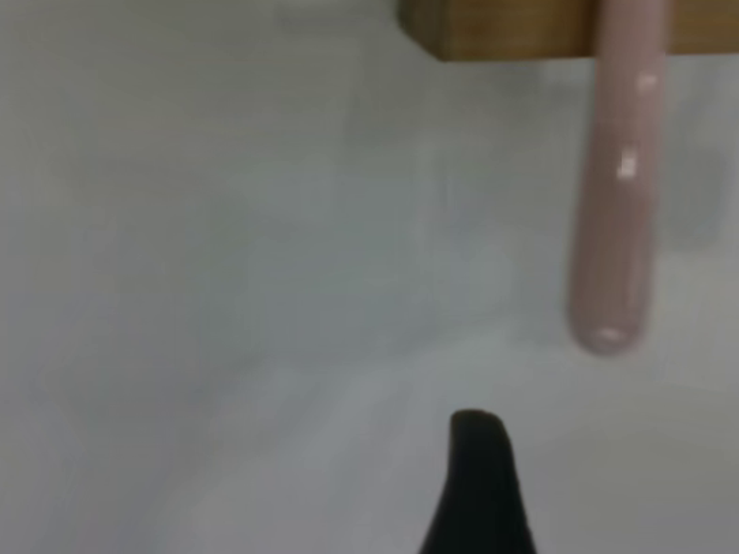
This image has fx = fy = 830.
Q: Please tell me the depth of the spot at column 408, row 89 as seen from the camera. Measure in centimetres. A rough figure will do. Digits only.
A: 18
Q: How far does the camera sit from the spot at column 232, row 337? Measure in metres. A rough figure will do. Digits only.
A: 0.19
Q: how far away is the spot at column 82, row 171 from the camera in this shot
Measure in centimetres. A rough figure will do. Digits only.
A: 17
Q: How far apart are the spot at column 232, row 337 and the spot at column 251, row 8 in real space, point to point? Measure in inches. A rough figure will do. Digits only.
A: 3
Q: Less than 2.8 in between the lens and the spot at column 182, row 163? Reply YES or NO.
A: NO
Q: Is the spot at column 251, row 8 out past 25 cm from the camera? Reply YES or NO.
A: NO
